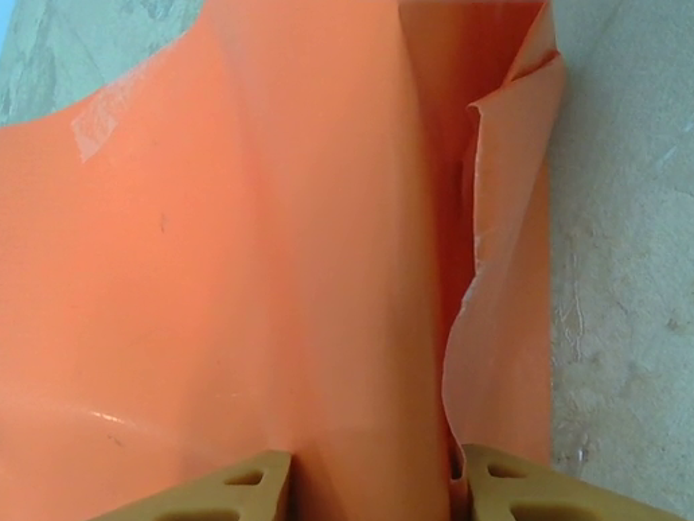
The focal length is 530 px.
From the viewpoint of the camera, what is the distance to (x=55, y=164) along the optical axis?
154 millimetres

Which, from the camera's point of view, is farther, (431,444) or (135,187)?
(135,187)

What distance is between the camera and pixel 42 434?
0.423 feet

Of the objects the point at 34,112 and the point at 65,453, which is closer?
the point at 65,453

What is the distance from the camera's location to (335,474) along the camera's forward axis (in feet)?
0.244

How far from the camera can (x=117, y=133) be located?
0.471ft

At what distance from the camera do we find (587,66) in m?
0.142

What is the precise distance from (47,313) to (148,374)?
1.59 inches

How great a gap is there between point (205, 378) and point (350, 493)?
4.6 centimetres

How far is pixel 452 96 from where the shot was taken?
0.277 ft

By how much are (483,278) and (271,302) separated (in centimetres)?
3.7

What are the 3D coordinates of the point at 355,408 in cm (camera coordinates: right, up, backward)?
(0.1, -2.1, -7.4)

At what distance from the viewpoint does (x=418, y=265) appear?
75 mm

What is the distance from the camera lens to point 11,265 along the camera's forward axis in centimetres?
14.7

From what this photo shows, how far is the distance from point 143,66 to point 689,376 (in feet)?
0.515

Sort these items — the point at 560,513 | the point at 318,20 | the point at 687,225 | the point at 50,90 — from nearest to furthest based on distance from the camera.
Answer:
the point at 560,513 → the point at 318,20 → the point at 687,225 → the point at 50,90

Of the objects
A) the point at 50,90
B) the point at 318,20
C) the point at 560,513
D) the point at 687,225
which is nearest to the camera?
the point at 560,513

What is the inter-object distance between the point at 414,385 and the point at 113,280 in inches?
3.44

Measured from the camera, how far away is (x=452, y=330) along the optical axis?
76 mm

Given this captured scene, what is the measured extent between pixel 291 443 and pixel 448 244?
0.040 meters

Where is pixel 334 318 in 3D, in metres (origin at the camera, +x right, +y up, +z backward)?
(-0.002, -0.009, -0.079)

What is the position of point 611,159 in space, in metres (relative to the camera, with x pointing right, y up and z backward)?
(0.069, 0.026, -0.134)
